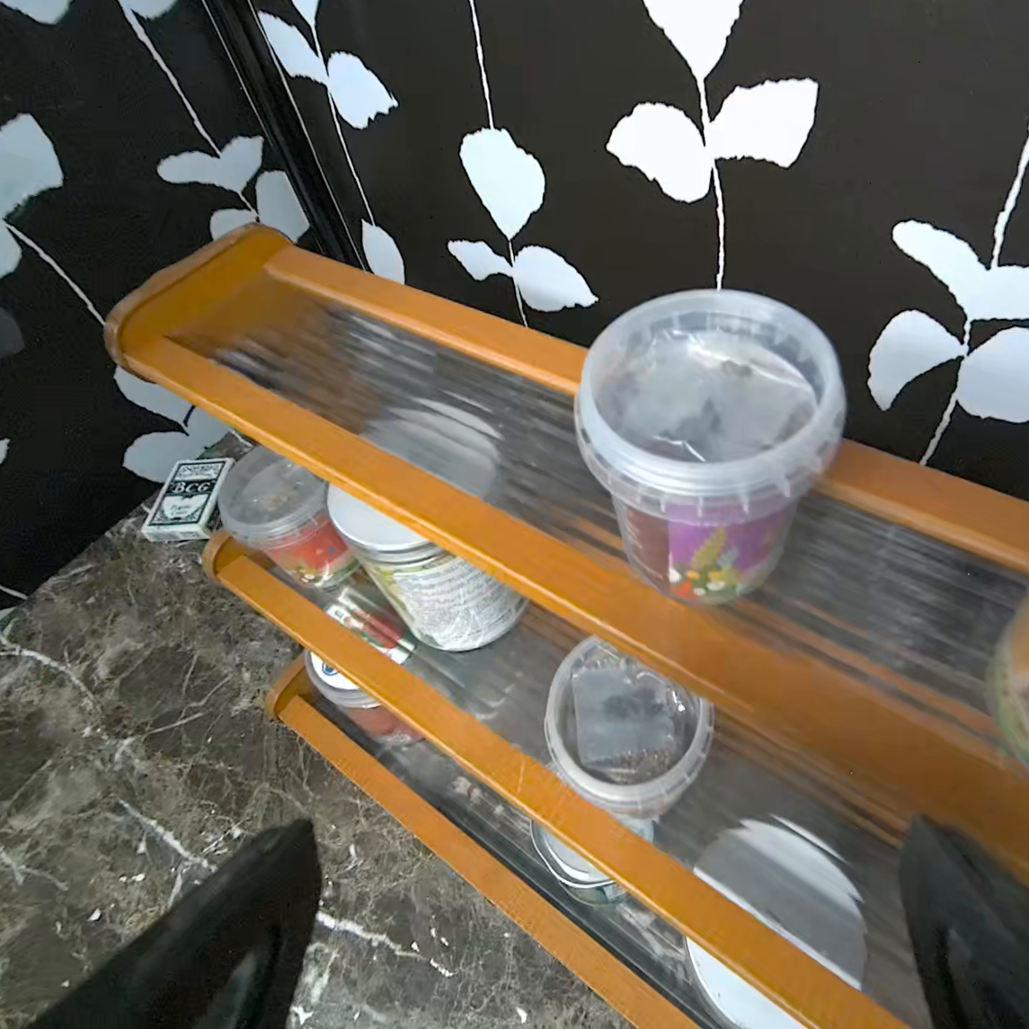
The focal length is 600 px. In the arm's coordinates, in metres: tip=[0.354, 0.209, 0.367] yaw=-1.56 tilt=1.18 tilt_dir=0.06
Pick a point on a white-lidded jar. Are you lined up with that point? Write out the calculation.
White-lidded jar: pixel (708, 405)
Where the gripper would land if lowered vertically: (666, 1004)
Offset right in the image ≈ 0.027 m
Offset up in the image ≈ 0.099 m
Image right, in the arm's axes = (cos(yaw), sin(yaw)) = (cos(-1.56), sin(-1.56)) = (0.011, -1.000)
Image up, in the arm's axes = (-sin(yaw), cos(yaw)) = (1.000, 0.011)
Move = offset right × image right + offset up × image up = 0.027 × (0.011, -1.000) + 0.099 × (1.000, 0.011) = (0.099, -0.026) m
New position = tip + move = (0.354, 0.209) + (0.099, -0.026) = (0.453, 0.183) m
Length of the move = √(0.099² + (-0.026)²) = 0.102 m
Lined up (within 0.02 m)? 0.102 ≥ 0.02, so no
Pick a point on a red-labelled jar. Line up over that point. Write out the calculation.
Red-labelled jar: pixel (270, 495)
Where the gripper would land if lowered vertically: (666, 1004)
Offset right in the image ≈ -0.208 m
Offset up in the image ≈ 0.204 m
Image right, in the arm's axes = (cos(yaw), sin(yaw)) = (cos(-1.56), sin(-1.56)) = (0.011, -1.000)
Image up, in the arm's axes = (-sin(yaw), cos(yaw)) = (1.000, 0.011)
Move = offset right × image right + offset up × image up = -0.208 × (0.011, -1.000) + 0.204 × (1.000, 0.011) = (0.202, 0.210) m
New position = tip + move = (0.354, 0.209) + (0.202, 0.210) = (0.556, 0.419) m
Length of the move = √(0.202² + 0.210²) = 0.291 m
Lined up before moving (within 0.02 m)? 0.291 ≥ 0.02, so no
